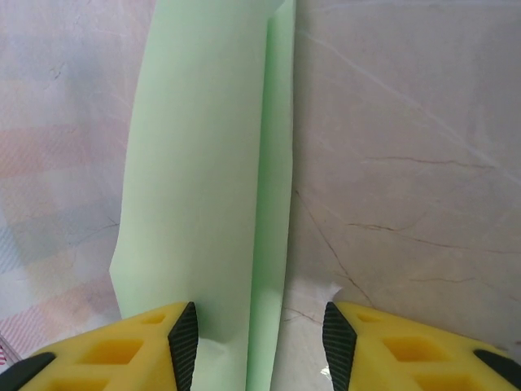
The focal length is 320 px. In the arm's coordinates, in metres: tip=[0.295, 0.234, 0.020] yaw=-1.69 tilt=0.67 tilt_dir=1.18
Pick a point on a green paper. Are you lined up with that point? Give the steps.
Green paper: pixel (203, 163)
Going straight down, the gripper lands at: (278, 302)
Offset right in the image ≈ -0.025 m
Offset up in the image ≈ 0.041 m
Image right, in the arm's axes = (cos(yaw), sin(yaw)) = (cos(-1.69), sin(-1.69)) = (-0.119, -0.993)
Image up, in the arm's axes = (-sin(yaw), cos(yaw)) = (0.993, -0.119)
Move = offset right · image right + offset up · image up = -0.025 · (-0.119, -0.993) + 0.041 · (0.993, -0.119) = (0.044, 0.020) m
Goal = tip + move = (0.295, 0.234) + (0.044, 0.020) = (0.339, 0.254) m
Length of the move = √(0.044² + 0.020²) = 0.048 m
Lined up (within 0.02 m)? 0.048 ≥ 0.02, so no
